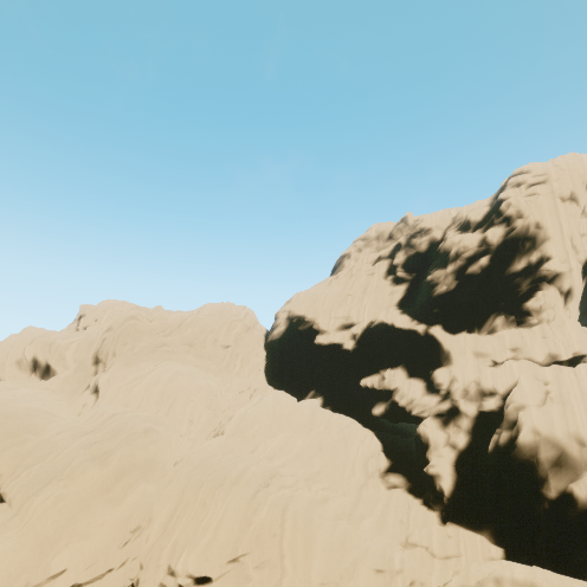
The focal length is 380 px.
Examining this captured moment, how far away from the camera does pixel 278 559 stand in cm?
2222

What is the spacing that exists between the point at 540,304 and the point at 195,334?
36070mm

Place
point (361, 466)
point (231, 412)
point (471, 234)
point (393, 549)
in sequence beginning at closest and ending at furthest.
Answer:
point (393, 549)
point (361, 466)
point (471, 234)
point (231, 412)

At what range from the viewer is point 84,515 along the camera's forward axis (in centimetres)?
1935

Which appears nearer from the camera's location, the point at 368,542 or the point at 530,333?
the point at 368,542

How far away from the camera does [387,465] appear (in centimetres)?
3340

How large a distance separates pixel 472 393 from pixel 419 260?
2016cm

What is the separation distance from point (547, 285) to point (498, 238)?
561cm

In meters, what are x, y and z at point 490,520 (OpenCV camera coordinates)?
(13.85, 16.04, 28.23)

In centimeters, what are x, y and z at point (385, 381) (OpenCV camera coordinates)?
(891, 867, 3822)

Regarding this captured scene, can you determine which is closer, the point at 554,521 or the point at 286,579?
the point at 286,579

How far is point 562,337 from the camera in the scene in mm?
31308

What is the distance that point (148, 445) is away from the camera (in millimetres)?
24348

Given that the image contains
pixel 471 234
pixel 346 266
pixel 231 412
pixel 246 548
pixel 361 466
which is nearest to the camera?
pixel 246 548

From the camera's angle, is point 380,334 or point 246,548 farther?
point 380,334

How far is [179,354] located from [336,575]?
26386mm

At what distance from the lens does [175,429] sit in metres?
29.6

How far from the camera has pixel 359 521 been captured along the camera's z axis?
2852 cm

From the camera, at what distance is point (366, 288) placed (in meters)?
49.0

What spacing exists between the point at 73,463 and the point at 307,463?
16.8m

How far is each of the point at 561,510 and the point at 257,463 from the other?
66.4ft

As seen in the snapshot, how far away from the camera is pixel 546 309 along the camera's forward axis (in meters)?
33.3

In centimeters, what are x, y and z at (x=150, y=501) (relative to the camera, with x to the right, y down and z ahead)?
(-817, 1181, 2154)
